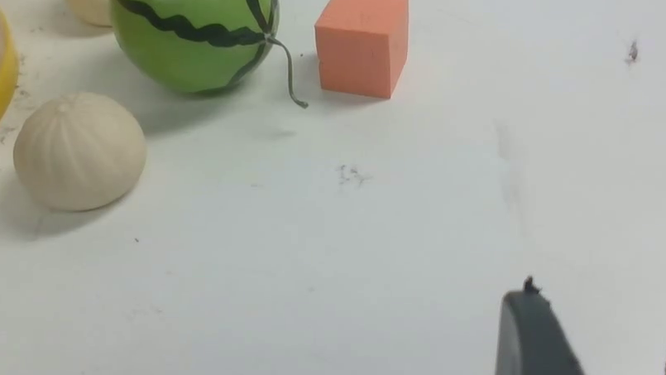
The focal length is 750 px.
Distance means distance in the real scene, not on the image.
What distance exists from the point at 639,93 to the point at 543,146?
0.181 ft

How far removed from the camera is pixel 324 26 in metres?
0.328

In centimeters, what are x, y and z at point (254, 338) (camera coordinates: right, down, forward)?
(-2.7, 5.3, 26.2)

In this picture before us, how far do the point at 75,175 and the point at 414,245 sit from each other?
134 millimetres

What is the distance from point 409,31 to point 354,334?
18.1 centimetres

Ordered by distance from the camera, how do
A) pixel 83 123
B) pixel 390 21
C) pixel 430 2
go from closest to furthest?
pixel 83 123 < pixel 390 21 < pixel 430 2

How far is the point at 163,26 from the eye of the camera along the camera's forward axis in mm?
311

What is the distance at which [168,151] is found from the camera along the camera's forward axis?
33.2cm

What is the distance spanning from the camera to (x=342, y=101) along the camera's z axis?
0.346 m

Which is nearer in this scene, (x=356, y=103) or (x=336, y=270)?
(x=336, y=270)

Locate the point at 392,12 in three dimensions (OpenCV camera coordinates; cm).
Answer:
(2.6, -7.7, 33.0)

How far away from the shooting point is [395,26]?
326 millimetres

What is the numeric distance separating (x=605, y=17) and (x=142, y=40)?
0.733ft

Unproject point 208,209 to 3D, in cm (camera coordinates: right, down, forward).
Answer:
(-5.1, 0.9, 30.5)

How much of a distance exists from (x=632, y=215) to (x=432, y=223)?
74 millimetres

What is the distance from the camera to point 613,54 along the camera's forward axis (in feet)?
1.156

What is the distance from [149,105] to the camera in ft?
1.169

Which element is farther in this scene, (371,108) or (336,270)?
(371,108)

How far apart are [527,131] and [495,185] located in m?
0.036

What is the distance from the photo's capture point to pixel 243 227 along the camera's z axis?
0.297m

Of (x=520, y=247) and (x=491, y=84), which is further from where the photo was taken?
(x=491, y=84)

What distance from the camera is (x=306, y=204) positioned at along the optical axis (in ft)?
0.994

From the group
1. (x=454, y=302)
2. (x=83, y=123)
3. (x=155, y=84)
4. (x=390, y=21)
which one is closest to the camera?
(x=454, y=302)
